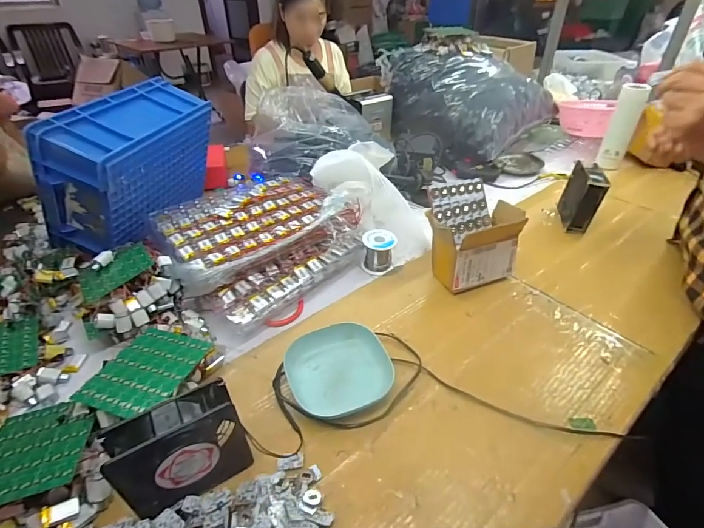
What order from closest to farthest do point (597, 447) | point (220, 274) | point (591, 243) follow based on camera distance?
point (597, 447) → point (220, 274) → point (591, 243)

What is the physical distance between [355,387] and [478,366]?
0.185 metres

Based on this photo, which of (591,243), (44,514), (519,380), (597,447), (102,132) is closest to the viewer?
(44,514)

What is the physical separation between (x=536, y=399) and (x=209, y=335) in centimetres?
48.7

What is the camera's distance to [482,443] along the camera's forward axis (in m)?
0.463

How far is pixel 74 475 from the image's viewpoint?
396mm

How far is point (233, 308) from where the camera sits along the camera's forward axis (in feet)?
2.018

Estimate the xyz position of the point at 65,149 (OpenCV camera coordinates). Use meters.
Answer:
(-0.455, -0.182, 0.621)

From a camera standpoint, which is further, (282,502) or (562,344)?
(562,344)

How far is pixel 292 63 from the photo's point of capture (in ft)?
4.980

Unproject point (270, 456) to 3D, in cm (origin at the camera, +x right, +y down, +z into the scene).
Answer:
(-9.2, 21.7, 44.1)

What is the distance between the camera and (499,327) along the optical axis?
633 mm

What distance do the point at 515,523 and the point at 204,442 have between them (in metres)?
0.320

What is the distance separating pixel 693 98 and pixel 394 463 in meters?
0.536

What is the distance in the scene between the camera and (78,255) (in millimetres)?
740

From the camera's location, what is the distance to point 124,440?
369 mm

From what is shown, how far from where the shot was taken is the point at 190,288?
0.605 m

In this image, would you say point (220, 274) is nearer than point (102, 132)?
Yes

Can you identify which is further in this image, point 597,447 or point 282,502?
point 597,447

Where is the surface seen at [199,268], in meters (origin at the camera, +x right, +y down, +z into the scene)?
(-0.229, 0.007, 0.590)

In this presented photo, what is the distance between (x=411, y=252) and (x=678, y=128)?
451 millimetres

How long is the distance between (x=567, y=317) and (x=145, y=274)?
687 millimetres

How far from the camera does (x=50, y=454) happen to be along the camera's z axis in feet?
1.355
